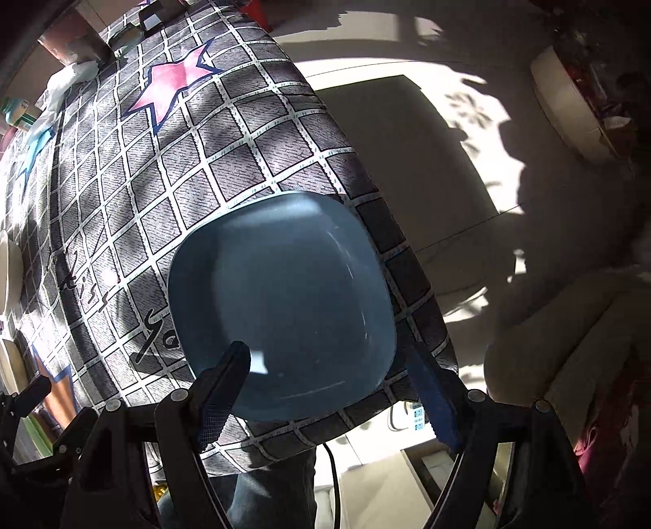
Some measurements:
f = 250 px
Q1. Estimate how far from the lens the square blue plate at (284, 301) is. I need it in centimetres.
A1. Maybe 14.7 centimetres.

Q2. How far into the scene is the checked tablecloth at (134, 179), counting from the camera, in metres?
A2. 0.140 metres from the camera.

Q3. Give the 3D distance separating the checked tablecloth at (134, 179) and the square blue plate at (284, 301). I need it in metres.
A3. Approximately 0.153 metres.

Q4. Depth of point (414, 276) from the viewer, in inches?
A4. About 6.1 inches from the camera.

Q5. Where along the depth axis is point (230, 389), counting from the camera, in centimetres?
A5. It's roughly 8.3 centimetres from the lens.

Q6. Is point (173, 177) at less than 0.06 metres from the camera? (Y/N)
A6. N.

